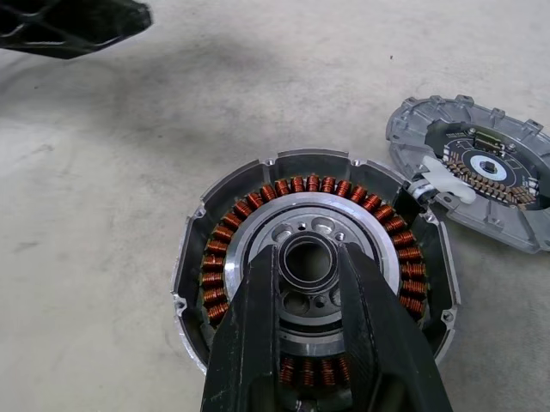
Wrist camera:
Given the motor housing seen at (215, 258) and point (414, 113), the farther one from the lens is point (414, 113).
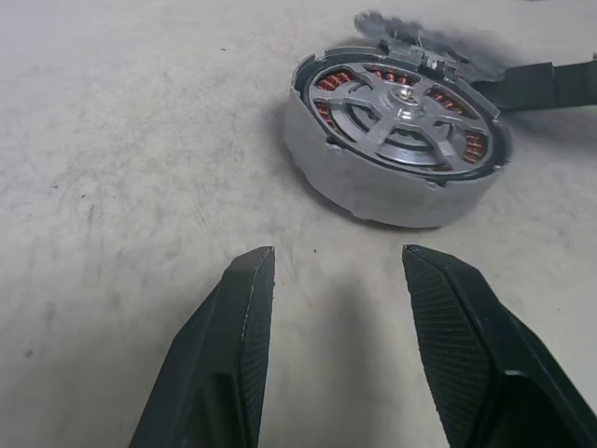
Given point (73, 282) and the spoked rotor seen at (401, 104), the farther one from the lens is the spoked rotor seen at (401, 104).
